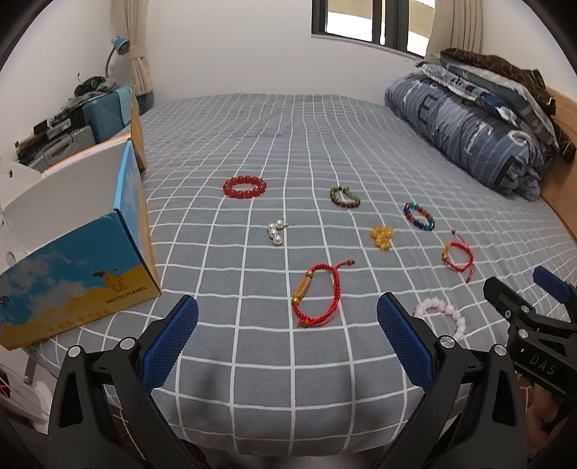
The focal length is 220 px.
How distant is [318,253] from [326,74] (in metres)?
1.172

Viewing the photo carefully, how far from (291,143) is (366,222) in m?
0.392

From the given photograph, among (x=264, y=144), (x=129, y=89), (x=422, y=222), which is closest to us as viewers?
(x=422, y=222)

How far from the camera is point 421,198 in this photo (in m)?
0.388

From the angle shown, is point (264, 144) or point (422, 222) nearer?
point (422, 222)

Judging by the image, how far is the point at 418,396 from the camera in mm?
133

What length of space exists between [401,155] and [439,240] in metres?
0.427

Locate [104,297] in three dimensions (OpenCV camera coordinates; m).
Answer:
(-0.189, 0.062, 0.166)

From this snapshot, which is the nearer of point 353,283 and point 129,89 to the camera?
point 353,283

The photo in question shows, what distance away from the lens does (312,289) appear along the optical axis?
0.228 m

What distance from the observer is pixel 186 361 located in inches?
6.26

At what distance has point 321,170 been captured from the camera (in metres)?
0.454

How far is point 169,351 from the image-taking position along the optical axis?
74mm

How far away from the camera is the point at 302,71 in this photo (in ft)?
3.177

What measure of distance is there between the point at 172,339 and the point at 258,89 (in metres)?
1.306

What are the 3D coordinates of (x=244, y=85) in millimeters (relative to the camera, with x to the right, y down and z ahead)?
(-239, -853, 1023)

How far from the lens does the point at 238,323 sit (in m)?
0.194
